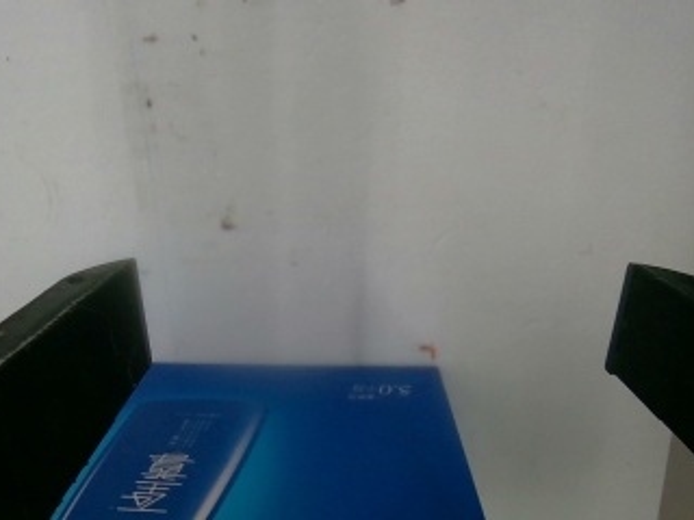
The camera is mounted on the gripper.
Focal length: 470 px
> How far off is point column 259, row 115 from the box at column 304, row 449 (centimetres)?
16.6 cm
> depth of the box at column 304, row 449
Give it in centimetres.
20.4 cm
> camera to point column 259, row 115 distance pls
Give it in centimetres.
24.6 cm
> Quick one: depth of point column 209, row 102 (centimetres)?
24.5 cm
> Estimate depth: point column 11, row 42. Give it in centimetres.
24.0 cm
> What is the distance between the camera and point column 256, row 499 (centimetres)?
17.5 cm
